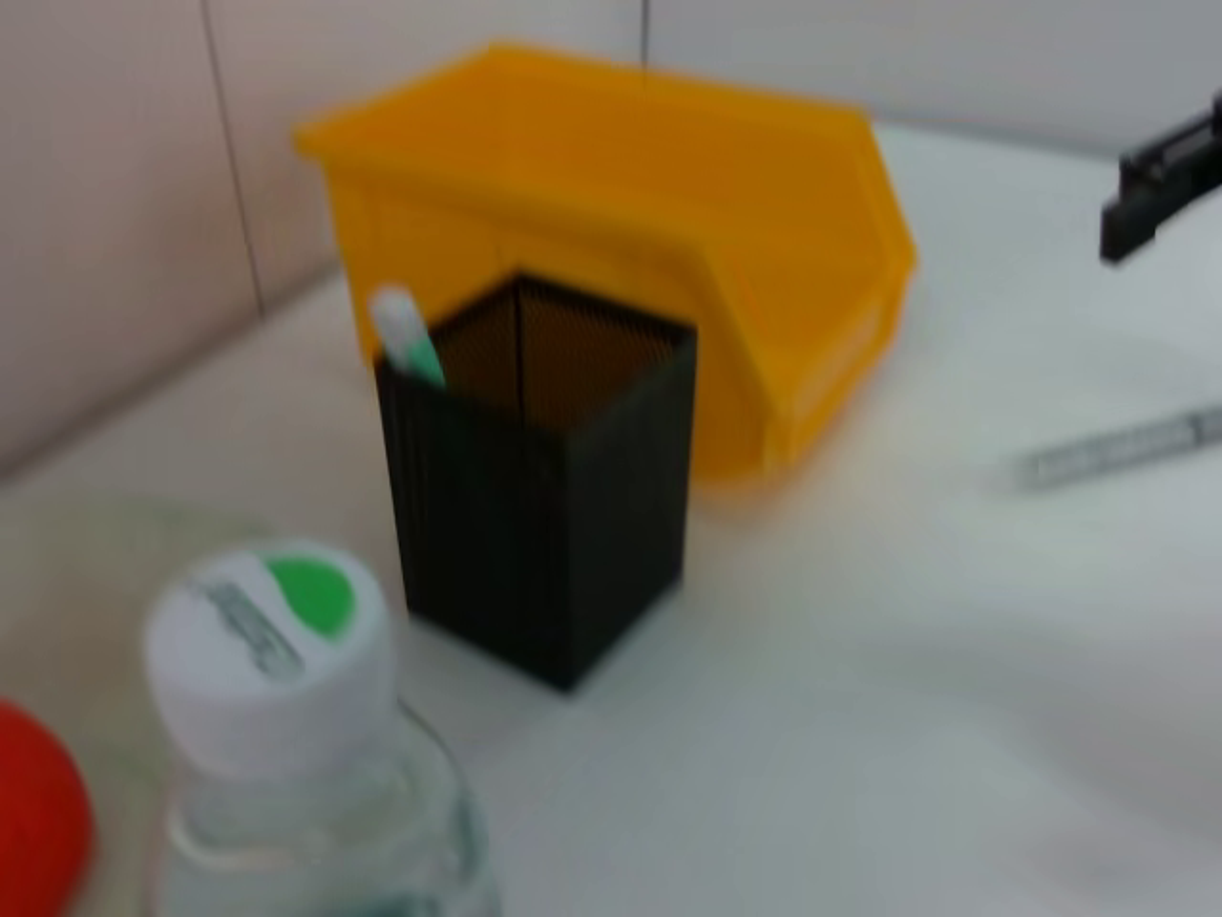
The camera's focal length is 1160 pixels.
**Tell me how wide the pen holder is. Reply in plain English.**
Something like 0.097m.

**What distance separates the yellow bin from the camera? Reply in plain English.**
About 0.399m from the camera.

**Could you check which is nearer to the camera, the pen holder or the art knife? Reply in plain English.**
The pen holder is in front.

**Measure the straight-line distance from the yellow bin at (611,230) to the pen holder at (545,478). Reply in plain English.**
Looks like 0.115m.

